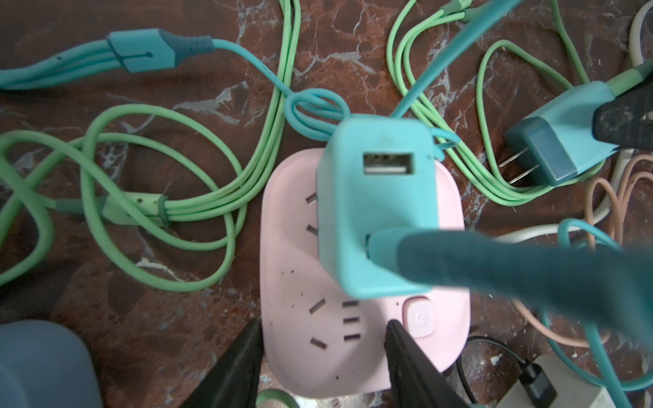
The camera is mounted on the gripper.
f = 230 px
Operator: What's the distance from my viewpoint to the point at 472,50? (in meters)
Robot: Around 0.165 m.
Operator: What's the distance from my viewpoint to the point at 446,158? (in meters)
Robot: Around 0.150 m.
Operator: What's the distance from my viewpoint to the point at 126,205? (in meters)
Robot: Around 0.094 m.
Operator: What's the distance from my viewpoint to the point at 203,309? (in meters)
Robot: Around 0.111 m.
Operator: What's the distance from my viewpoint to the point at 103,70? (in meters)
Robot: Around 0.104 m.
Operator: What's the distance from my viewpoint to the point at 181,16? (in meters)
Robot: Around 0.122 m.
